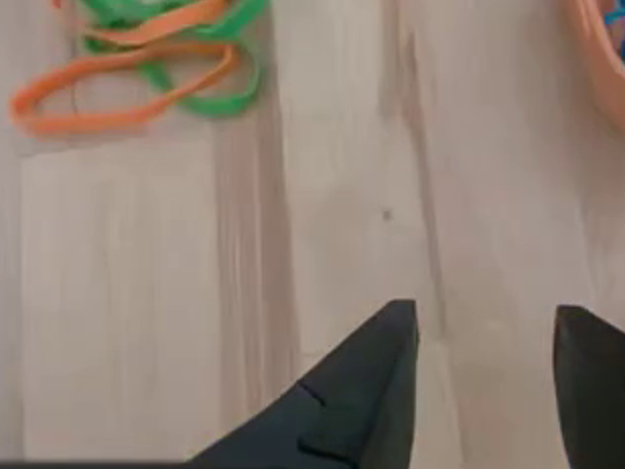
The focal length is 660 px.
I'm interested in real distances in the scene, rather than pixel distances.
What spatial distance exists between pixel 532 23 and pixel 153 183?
0.14 meters

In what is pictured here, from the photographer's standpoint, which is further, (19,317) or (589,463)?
(19,317)

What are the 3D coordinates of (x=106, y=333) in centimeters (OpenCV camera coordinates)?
(-6.5, 3.2, 23.1)

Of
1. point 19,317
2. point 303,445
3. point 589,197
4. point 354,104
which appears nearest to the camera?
point 303,445

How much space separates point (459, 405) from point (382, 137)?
0.09 meters

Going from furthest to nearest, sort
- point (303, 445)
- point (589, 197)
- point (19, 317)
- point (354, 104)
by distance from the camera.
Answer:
point (19, 317) > point (354, 104) > point (589, 197) > point (303, 445)

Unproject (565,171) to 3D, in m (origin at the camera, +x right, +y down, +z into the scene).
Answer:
(0.080, -0.020, 0.198)

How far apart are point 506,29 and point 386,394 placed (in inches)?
6.71

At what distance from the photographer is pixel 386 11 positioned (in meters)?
0.22

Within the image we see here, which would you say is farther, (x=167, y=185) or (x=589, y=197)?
(x=167, y=185)

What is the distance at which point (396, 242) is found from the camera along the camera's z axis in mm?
209

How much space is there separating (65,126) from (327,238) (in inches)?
3.99

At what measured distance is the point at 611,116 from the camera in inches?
7.49

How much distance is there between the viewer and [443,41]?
0.21 m

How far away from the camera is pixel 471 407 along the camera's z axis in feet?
0.65

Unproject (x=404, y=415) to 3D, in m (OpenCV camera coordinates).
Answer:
(0.012, 0.024, 0.086)

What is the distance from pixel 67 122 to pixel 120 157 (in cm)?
2.4

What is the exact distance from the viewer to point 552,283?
19.5cm

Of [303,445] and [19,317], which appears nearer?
[303,445]

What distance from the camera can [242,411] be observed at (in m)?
0.22

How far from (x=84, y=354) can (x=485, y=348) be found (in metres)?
0.13

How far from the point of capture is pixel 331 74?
8.74 inches

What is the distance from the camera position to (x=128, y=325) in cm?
22.9
